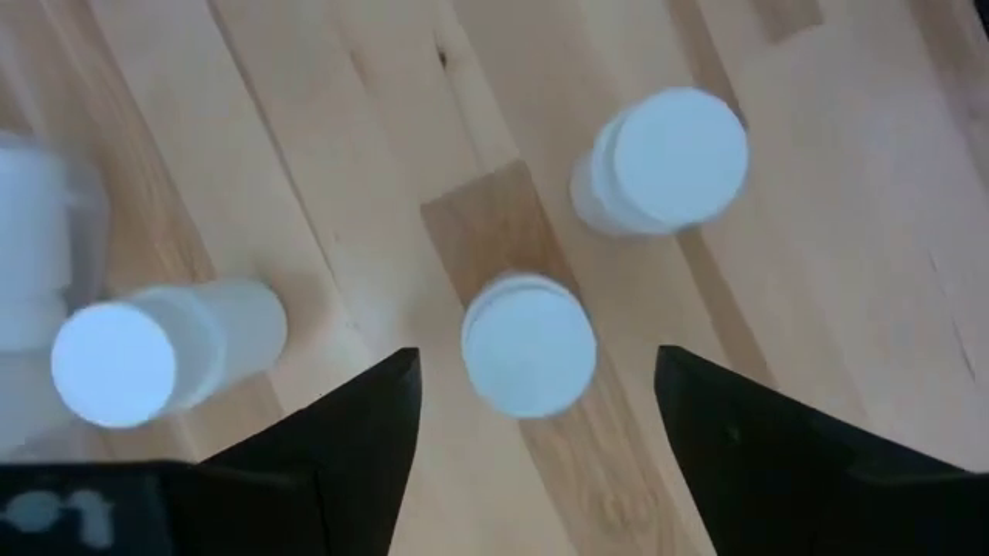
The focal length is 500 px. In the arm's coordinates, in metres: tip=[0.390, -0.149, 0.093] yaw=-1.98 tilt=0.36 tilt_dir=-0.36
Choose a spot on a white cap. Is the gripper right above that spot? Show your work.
White cap: at (527, 337)
Spot straight below the gripper: (538, 355)
Gap right in the picture ≈ -0.003 m
Gap up in the picture ≈ 0.005 m
Picture right, in the arm's axes = (cos(yaw), sin(yaw)) = (cos(-1.98), sin(-1.98)) = (-0.398, -0.917)
Picture up, in the arm's axes = (-sin(yaw), cos(yaw)) = (0.917, -0.398)
Move = gap right × picture right + gap up × picture up = -0.003 × (-0.398, -0.917) + 0.005 × (0.917, -0.398) = (0.006, 0.001) m
Target = tip + move = (0.390, -0.149) + (0.006, 0.001) = (0.396, -0.148) m
Distance to move = √(0.006² + 0.001²) = 0.006 m
Lined up (within 0.02 m)? 0.006 < 0.02, so yes
